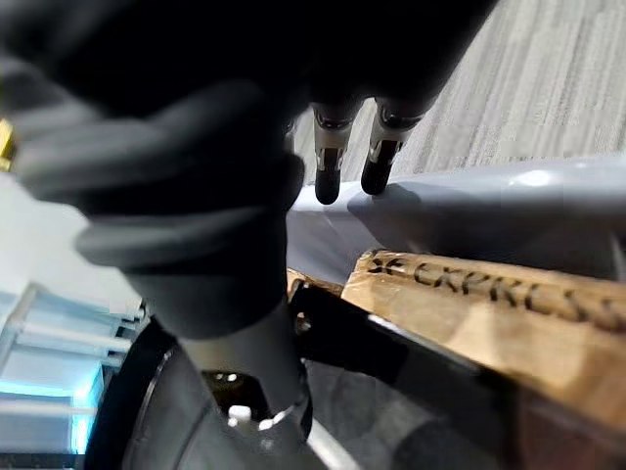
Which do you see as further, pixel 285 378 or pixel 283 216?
pixel 285 378

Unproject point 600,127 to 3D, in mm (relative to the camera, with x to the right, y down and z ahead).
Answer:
(482, -192, 472)

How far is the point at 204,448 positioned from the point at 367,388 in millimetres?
95

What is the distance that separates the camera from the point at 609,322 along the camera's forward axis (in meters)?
0.082

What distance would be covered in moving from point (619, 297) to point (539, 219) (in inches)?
1.36

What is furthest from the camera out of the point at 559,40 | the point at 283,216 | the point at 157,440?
the point at 559,40

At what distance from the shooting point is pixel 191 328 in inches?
2.53

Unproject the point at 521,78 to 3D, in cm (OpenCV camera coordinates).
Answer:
(45.1, -34.6, 60.9)

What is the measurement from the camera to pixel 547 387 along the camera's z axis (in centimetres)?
8.5

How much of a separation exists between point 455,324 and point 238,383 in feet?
0.269

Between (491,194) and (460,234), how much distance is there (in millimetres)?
25

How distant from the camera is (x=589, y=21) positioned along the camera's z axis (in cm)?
54.1

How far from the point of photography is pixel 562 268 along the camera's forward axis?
115 millimetres

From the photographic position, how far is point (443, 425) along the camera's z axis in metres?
0.097

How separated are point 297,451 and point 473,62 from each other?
90.5 centimetres

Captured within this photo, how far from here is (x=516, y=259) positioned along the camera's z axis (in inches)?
5.00

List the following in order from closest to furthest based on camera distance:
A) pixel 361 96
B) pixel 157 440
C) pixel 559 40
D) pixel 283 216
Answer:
pixel 283 216
pixel 361 96
pixel 157 440
pixel 559 40

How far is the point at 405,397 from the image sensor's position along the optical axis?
10.6cm

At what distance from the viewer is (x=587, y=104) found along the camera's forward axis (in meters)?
0.498

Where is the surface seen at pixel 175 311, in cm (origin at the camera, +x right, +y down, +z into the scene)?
(-2.7, 1.4, 6.2)

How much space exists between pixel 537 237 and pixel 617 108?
582mm

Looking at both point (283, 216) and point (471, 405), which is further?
point (471, 405)
